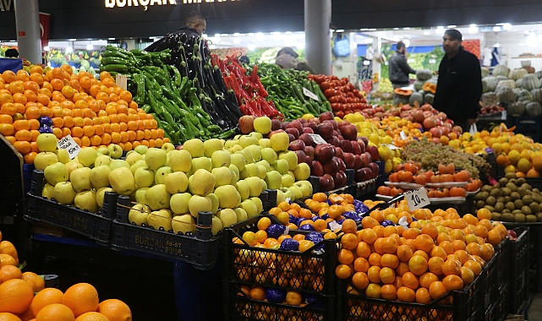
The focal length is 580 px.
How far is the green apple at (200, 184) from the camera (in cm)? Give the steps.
Opposite edges: (202, 168), (202, 196)
Actual size ≈ 14.2 cm
Size in pixels = 196 - 168 = 28 px
Depth = focal length · actual size / size in pixels = 580 · 14.2 / 28 = 294.1 cm
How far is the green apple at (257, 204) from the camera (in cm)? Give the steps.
Opposite edges: (251, 197), (260, 213)
Actual size ≈ 10.8 cm
Size in pixels = √((260 - 251)² + (213 - 197)²) = 18 px
Depth = focal length · actual size / size in pixels = 580 · 10.8 / 18 = 348.0 cm
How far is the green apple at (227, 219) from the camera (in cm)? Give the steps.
Opposite edges: (221, 209), (230, 226)
Actual size ≈ 10.0 cm
Size in pixels = √((230 - 221)² + (226 - 209)²) = 19 px
Depth = focal length · actual size / size in pixels = 580 · 10.0 / 19 = 305.3 cm
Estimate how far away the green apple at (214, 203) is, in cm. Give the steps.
Opposite edges: (210, 193), (215, 214)
Actual size ≈ 11.3 cm
Size in pixels = √((215 - 210)² + (214 - 193)²) = 22 px
Depth = focal length · actual size / size in pixels = 580 · 11.3 / 22 = 297.9 cm
